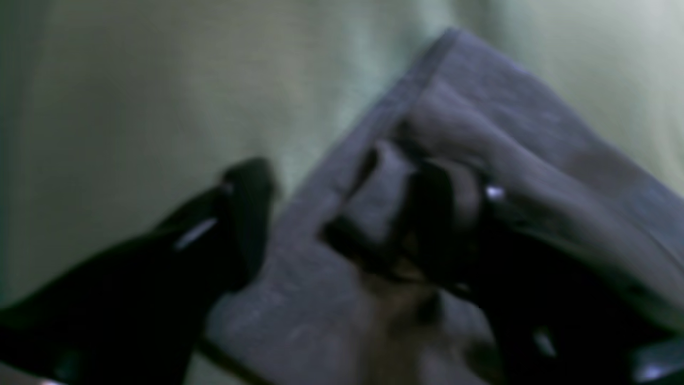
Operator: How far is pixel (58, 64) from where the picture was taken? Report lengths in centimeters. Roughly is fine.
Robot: About 11 centimeters.
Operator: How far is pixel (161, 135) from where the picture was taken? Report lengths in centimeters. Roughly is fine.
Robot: About 11 centimeters.
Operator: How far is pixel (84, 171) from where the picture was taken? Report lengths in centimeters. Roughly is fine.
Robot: About 10 centimeters.
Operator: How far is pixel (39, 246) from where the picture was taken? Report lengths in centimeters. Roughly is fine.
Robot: About 9 centimeters.
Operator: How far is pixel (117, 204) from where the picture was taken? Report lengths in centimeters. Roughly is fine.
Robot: About 10 centimeters.
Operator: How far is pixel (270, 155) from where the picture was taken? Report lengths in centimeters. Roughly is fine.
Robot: About 11 centimeters.
